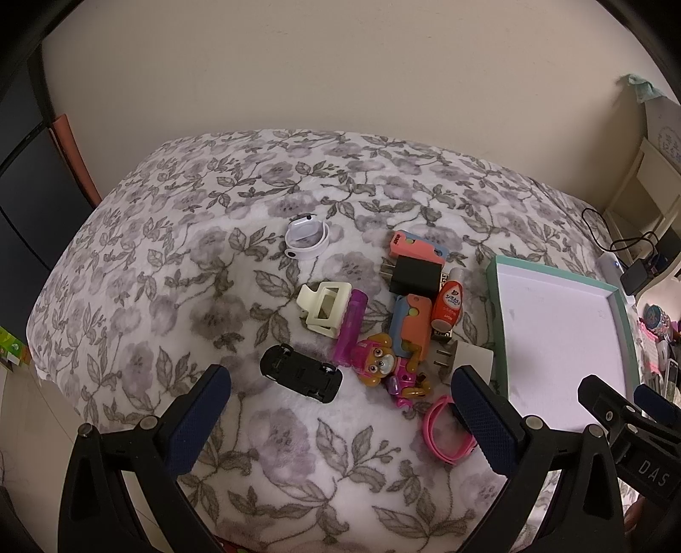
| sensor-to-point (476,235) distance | 13 in |
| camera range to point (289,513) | 7 in |
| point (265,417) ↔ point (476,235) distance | 14 in |
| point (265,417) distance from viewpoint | 9 in |
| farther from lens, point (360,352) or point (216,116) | point (216,116) |
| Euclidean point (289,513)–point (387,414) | 5 in |
